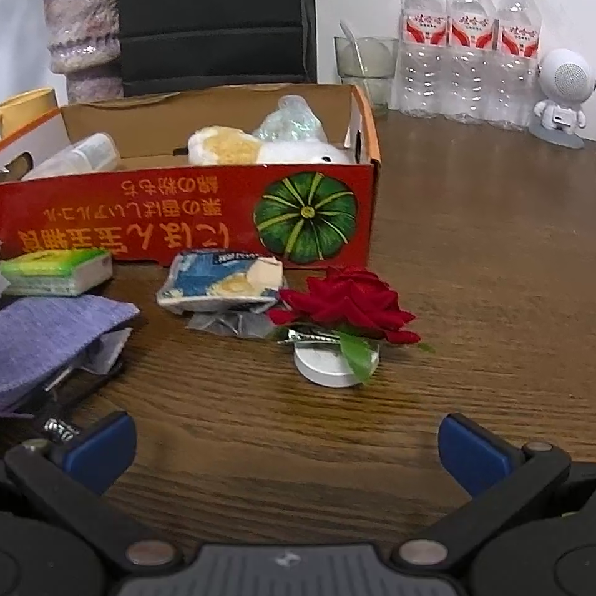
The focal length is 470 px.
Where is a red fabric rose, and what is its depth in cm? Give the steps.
Position in the image: (355, 299)
Edge pixels: (343, 328), (354, 266)
Size in the image = sqrt((354 - 343)^2 + (328 - 266)^2) = 63 px
True size ≈ 2.8 cm
Depth = focal length * true size / size in the image = 470 * 2.8 / 63 = 20.9 cm
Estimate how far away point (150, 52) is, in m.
0.537
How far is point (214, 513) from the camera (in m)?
0.164
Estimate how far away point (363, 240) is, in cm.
27.1
